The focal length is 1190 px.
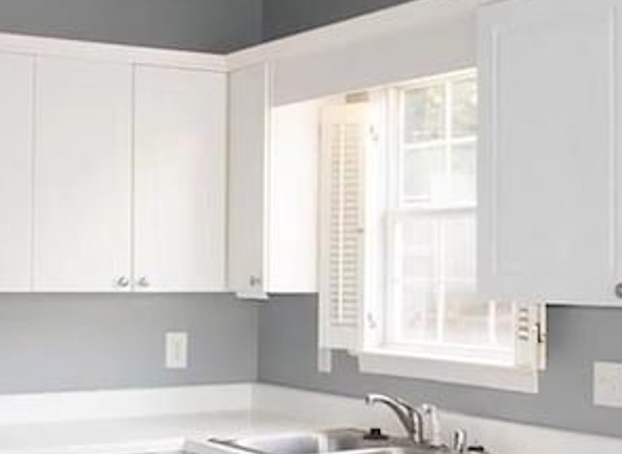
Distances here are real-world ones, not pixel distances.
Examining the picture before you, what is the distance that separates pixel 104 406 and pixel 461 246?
1409 mm

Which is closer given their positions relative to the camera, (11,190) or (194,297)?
(11,190)

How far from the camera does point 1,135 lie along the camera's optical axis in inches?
146

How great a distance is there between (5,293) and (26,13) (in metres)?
1.00

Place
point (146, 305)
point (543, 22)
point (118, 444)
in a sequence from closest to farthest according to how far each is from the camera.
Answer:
1. point (543, 22)
2. point (118, 444)
3. point (146, 305)

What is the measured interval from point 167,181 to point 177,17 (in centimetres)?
76

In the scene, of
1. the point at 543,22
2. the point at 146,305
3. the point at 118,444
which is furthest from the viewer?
the point at 146,305

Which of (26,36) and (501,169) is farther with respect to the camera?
(26,36)

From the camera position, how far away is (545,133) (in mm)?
2870

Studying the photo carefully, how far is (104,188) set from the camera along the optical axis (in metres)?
3.90

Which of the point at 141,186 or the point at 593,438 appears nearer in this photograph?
the point at 593,438

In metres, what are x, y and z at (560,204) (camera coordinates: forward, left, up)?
(2.83, -0.58, 0.05)

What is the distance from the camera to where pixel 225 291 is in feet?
13.6

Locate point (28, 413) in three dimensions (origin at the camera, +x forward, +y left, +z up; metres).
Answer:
(4.01, 0.97, -0.64)

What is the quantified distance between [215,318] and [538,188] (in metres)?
1.89

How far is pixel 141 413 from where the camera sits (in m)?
4.24

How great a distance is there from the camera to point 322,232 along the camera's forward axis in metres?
4.04

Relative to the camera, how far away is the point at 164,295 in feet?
14.3

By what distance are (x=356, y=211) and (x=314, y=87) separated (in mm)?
450

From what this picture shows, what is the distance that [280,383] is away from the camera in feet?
14.5

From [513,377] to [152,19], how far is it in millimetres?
1948

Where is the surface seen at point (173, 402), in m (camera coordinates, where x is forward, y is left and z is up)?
(4.33, 0.51, -0.65)

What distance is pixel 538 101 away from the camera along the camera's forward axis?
2.89m
